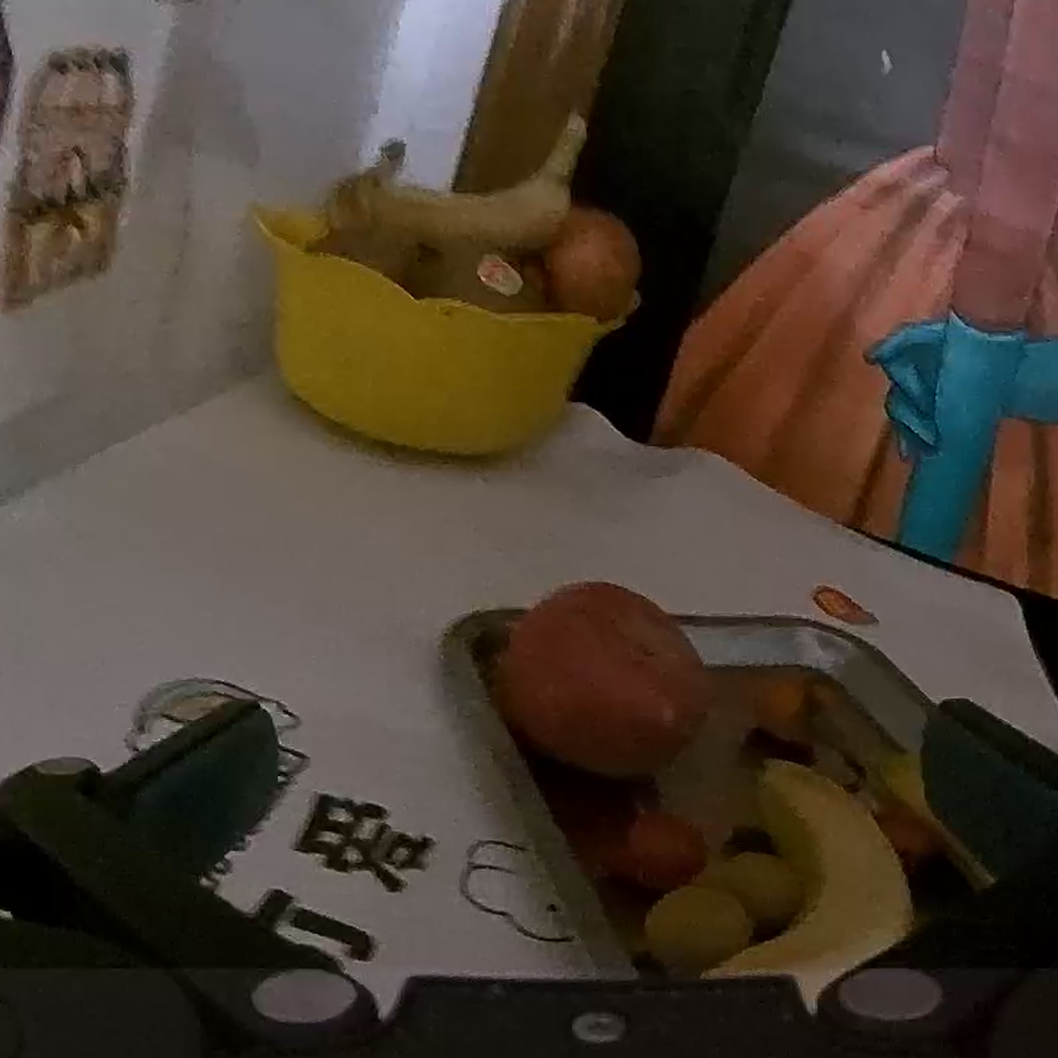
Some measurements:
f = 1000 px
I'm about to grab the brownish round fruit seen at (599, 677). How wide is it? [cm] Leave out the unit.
7.0
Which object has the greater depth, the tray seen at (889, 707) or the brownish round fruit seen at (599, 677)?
tray
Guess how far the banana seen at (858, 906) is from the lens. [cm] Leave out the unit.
26.0
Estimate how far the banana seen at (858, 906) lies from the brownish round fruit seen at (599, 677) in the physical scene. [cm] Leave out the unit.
10.8
